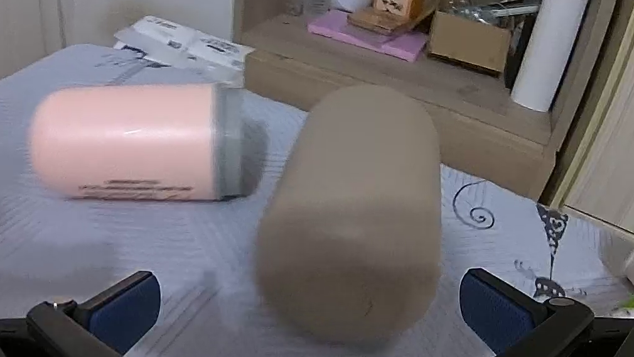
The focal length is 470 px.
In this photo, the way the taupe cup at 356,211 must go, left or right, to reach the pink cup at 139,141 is left.
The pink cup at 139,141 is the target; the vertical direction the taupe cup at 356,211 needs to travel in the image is up.
